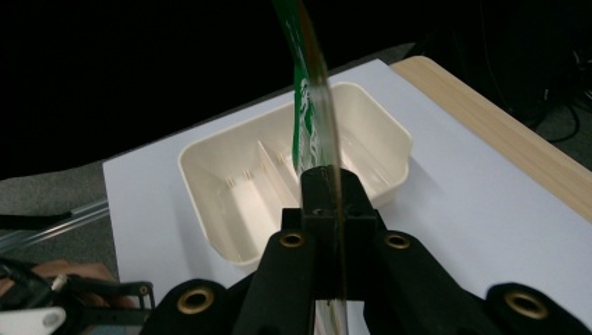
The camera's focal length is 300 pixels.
How do the tray at [211, 183] and the point at [532, 17] compare, which is closer to the camera?
Answer: tray at [211, 183]
Which is nearest the camera out of the point at [218, 215] and the point at [17, 247]?
Answer: point at [218, 215]
what's the real distance the tray at [211, 183] to the point at [561, 282]
(in metres) No need to be exact.
Answer: 0.39
Which sits further from the lens, the point at [247, 204] or the point at [577, 81]?
Answer: point at [577, 81]
If I'm looking through this camera, how far away is the point at [267, 218], in metres? No need to be exact.
Answer: 0.38
What's the range from the camera to the point at [561, 282], in metres? No need to be exact.
Answer: 0.30
How distant is the point at [532, 17] from the point at [577, 81], in metres? No need to be exact.
Answer: 0.39
